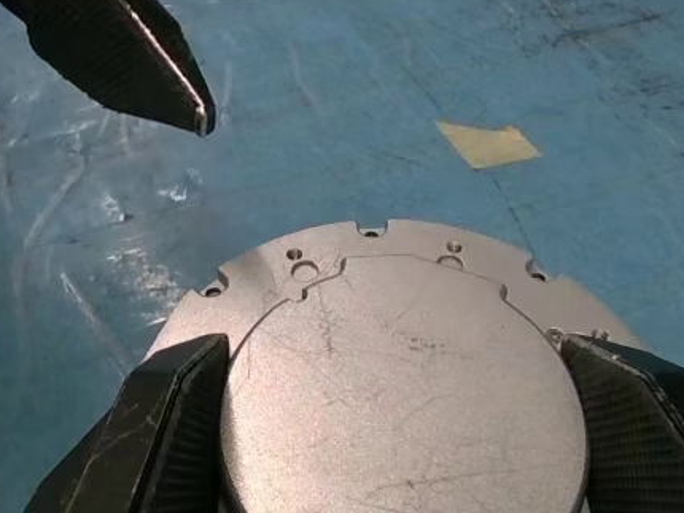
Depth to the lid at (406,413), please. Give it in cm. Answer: Somewhere near 9.1 cm.
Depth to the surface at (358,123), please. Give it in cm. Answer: Somewhere near 21.8 cm.
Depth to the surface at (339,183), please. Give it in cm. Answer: Somewhere near 19.7 cm.
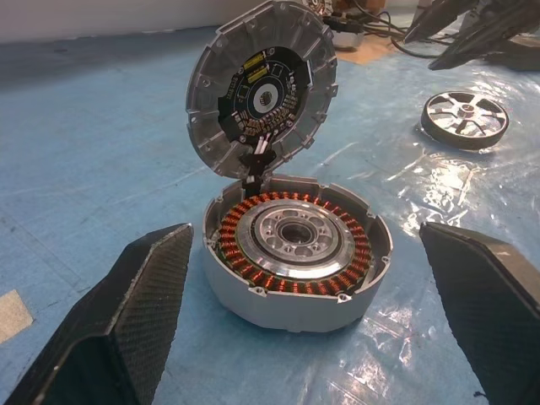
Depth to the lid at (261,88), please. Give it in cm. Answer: Somewhere near 16.0 cm.
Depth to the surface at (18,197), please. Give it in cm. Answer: Somewhere near 20.9 cm.
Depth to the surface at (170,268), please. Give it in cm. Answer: Somewhere near 8.6 cm.
